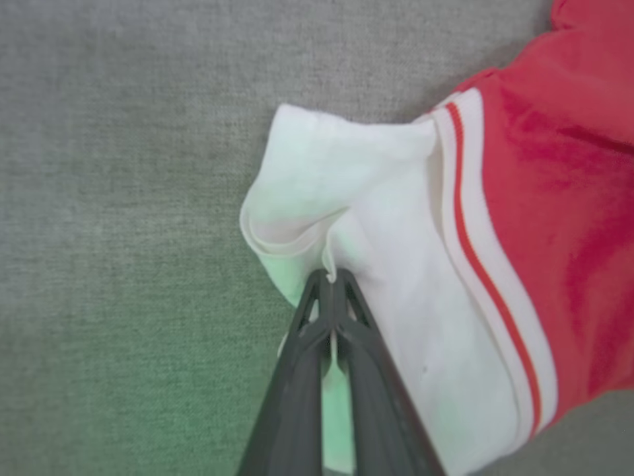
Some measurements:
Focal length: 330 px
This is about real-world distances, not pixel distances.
Question: What's the distance between point (81,53) and point (2,224)?
Answer: 5.8 centimetres

Question: Compute the depth of point (29,131) in camera coordinates.
Answer: 9.9 centimetres

Question: What's the camera depth reading for point (2,224)?
Answer: 9.7 centimetres

